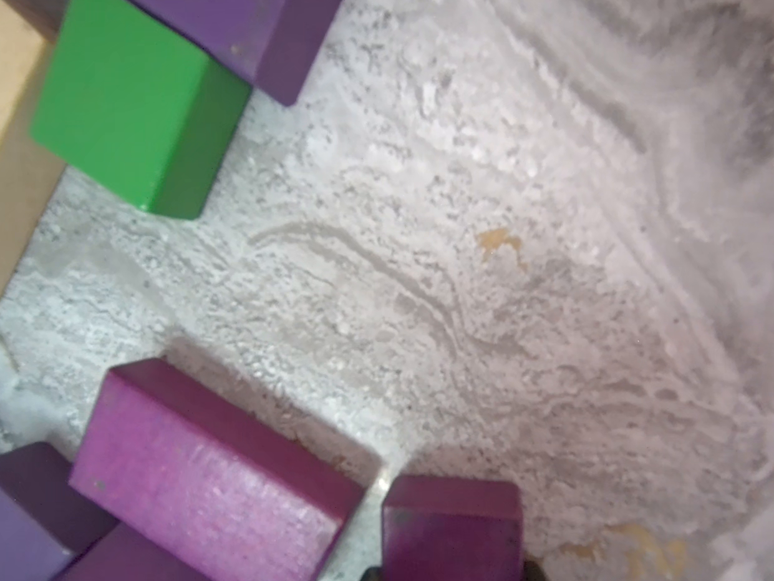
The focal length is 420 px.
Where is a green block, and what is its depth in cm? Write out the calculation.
Location: (142, 105)
Edge pixels: (88, 175), (180, 35)
Span in pixels = √((180 - 88)² + (175 - 35)²) = 168 px
Real span ≈ 3.1 cm
Depth = focal length · real span / span in pixels = 420 · 3.1 / 168 = 7.8 cm
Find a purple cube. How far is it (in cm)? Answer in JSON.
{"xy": [450, 522], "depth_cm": 8.3}
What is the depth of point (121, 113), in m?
0.079
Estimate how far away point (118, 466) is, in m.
0.092
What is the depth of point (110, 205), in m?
0.098
